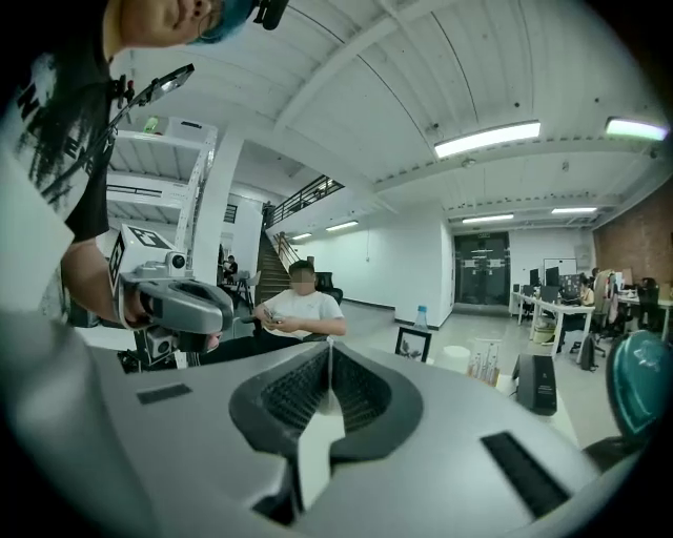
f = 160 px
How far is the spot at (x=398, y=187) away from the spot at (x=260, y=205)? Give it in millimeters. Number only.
6767
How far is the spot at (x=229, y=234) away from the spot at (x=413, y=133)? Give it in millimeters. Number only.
7309
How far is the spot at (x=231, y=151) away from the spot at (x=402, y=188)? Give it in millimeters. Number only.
3016
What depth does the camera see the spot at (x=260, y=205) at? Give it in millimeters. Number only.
7045
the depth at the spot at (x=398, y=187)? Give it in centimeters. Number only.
256.2
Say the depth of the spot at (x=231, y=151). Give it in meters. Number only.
1.190
